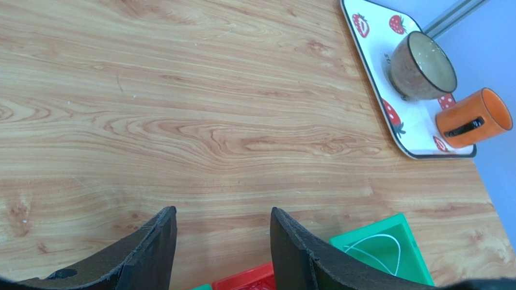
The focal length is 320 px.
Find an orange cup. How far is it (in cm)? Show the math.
Location: (475, 120)
Endpoints: (463, 100), (483, 139)
Span in pixels = sqrt((483 - 463)**2 + (139 - 100)**2) = 44 px
Physical span ~ 8.0 cm
Distance = focal length * physical span / span in pixels = 320 * 8.0 / 44 = 58.2 cm
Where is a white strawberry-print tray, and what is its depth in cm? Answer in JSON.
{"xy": [380, 25], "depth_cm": 65.6}
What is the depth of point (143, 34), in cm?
37.4
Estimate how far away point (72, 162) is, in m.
0.285
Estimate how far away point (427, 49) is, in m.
0.566
